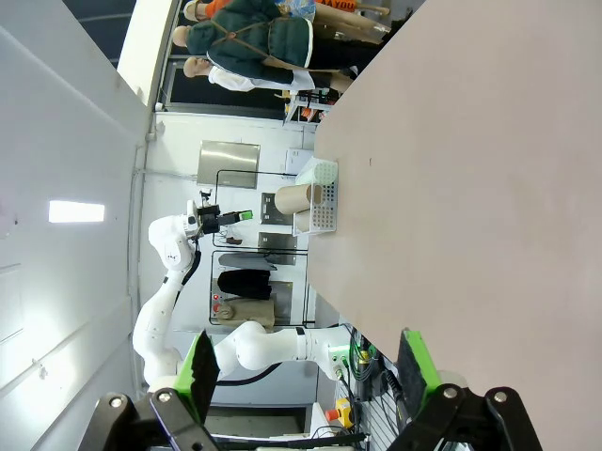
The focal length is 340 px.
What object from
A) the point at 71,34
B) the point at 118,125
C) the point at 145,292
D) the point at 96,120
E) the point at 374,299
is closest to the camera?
the point at 374,299

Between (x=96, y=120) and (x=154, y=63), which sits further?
(x=154, y=63)

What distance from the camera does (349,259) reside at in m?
0.795

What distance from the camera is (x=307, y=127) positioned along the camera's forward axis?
14.373 ft

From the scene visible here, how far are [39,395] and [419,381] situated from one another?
103.80 inches

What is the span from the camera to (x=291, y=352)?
1.045 meters

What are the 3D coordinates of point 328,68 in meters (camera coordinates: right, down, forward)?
(0.166, -1.111, 2.042)

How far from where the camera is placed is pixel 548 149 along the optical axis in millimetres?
240

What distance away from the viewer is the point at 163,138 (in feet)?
13.108

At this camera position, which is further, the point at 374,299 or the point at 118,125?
the point at 118,125

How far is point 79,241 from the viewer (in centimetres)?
244.5

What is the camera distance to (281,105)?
431.1cm

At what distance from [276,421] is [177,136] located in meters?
4.227

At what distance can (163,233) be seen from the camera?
1009 millimetres

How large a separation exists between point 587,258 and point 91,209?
126.88 inches

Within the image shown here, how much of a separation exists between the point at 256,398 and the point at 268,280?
1.553 metres

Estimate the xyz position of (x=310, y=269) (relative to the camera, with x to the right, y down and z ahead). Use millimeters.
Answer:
(27, 110, 1200)
